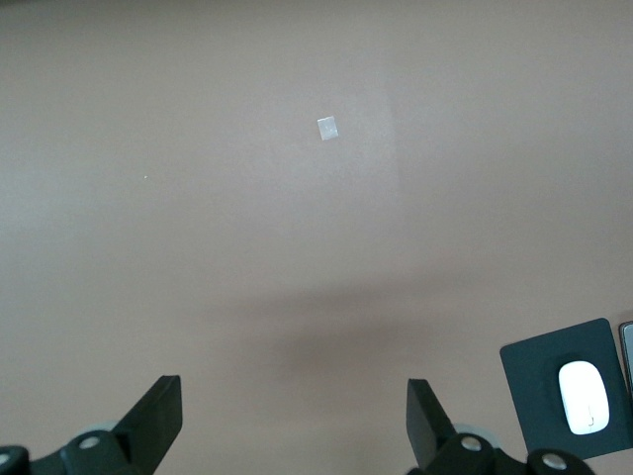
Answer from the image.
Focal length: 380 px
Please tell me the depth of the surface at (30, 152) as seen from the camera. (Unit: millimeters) Close to 570 mm.
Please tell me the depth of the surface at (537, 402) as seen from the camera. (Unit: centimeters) Roughly 57.1 cm from the viewpoint.
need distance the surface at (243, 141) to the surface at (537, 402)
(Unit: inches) I get 23.0 in.
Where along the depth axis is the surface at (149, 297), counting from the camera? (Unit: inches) The surface at (149, 297) sits about 23.0 in away.
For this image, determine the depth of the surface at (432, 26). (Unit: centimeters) I'd estimate 52.5 cm.
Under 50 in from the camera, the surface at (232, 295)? yes
